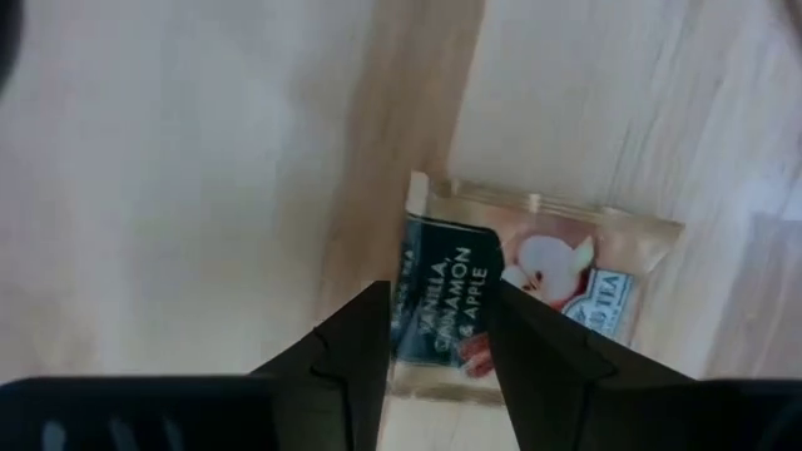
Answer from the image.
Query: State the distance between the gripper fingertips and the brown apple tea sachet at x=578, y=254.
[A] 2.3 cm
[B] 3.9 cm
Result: B
